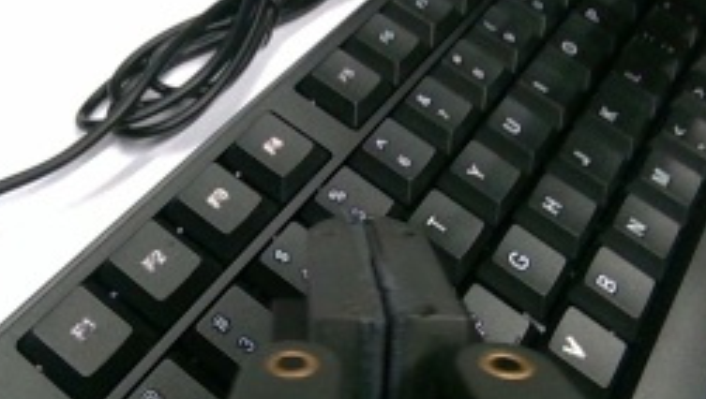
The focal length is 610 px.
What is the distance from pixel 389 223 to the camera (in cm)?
10.2

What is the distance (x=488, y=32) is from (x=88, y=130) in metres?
0.111

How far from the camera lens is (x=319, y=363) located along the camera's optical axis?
0.068m

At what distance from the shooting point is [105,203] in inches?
5.77

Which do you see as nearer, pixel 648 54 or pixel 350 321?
pixel 350 321

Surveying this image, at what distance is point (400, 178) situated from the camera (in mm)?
142

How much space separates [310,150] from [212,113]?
0.139ft

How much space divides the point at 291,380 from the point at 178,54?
13.0cm

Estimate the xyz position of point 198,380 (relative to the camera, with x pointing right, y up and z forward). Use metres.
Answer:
(-0.029, -0.033, 0.109)

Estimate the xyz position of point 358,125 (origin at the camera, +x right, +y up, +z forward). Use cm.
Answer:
(0.1, 1.8, 15.2)

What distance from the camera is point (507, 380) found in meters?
0.067

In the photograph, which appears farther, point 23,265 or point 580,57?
point 580,57

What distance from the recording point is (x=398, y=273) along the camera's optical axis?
0.087 m

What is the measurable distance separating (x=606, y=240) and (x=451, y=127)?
0.147 ft

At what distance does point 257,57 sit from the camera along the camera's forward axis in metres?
0.183

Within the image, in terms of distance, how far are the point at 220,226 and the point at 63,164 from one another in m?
0.045

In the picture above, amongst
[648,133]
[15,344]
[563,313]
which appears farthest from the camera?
[648,133]

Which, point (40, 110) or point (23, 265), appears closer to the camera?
point (23, 265)

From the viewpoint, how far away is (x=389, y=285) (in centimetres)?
8.4

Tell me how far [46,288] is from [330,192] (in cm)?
6.1

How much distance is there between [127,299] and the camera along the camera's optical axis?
11.6 centimetres

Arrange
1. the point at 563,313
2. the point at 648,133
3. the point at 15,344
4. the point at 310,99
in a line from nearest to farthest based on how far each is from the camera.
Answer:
1. the point at 15,344
2. the point at 563,313
3. the point at 310,99
4. the point at 648,133

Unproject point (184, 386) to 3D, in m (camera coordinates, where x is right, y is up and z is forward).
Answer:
(-0.031, -0.034, 0.107)
